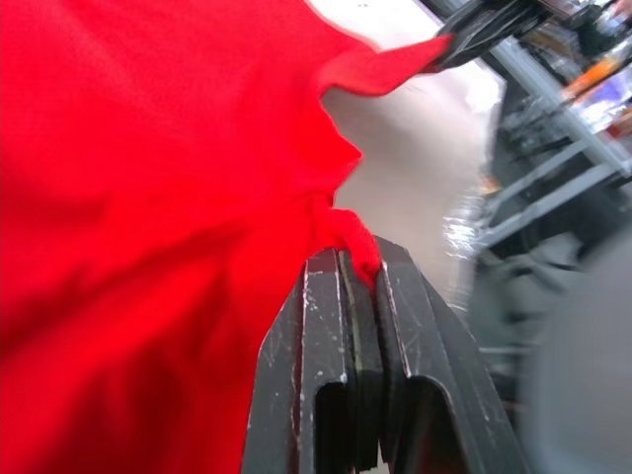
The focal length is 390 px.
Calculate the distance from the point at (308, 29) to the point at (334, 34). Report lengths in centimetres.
about 2.0 centimetres
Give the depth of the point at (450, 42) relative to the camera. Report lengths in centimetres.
about 27.3 centimetres
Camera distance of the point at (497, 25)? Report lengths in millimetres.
about 264 millimetres
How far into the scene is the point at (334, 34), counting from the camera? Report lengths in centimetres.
about 29.6 centimetres
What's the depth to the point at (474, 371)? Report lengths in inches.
about 2.2 inches
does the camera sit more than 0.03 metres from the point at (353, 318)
yes
